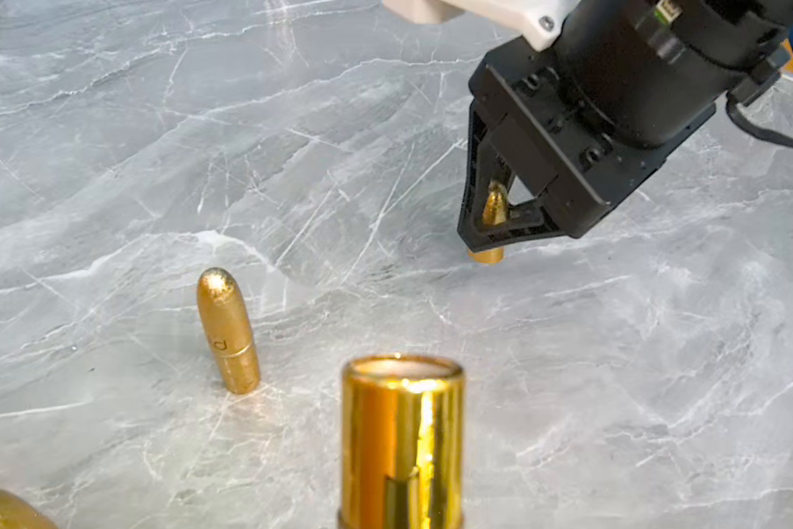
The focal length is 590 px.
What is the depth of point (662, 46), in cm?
19.4
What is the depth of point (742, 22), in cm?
17.9
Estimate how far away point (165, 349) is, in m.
0.295
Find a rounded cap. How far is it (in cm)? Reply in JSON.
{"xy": [403, 394], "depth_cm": 6.6}
